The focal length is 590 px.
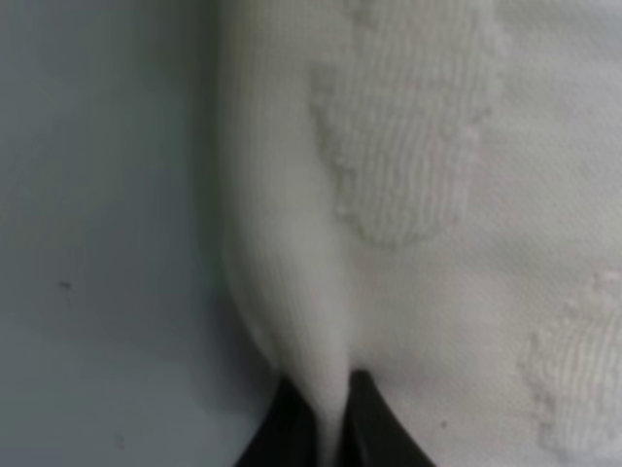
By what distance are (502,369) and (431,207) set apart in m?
0.034

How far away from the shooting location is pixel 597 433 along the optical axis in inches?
4.40

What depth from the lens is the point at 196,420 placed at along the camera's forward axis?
0.362 ft

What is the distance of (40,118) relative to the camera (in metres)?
0.093

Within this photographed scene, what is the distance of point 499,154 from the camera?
0.096 m

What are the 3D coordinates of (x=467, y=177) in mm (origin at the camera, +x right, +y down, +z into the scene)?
(25, -9, 97)

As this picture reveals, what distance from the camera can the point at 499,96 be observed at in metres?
0.093

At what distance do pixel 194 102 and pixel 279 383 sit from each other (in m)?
0.051

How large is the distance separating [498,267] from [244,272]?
0.044 m

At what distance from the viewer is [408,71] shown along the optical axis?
9.1 cm

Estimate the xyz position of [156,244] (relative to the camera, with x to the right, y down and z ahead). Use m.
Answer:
(-0.026, 0.002, 0.099)

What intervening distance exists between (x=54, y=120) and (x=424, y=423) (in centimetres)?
8.3

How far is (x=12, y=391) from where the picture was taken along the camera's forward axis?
0.352 feet

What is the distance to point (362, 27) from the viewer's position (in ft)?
0.292

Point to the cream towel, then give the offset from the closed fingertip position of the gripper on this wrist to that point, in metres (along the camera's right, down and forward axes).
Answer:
(437, 196), offset (0.018, -0.036, -0.023)
